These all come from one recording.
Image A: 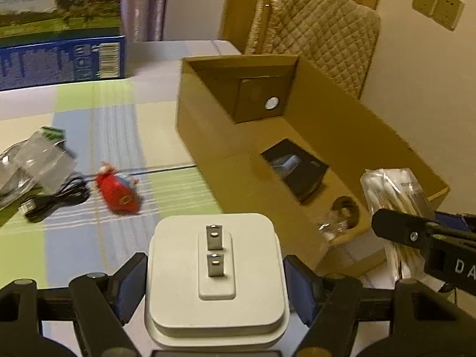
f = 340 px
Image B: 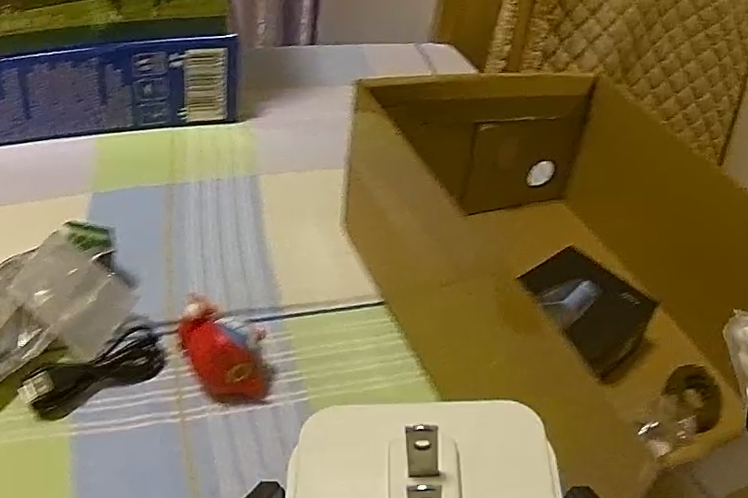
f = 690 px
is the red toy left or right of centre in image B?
left
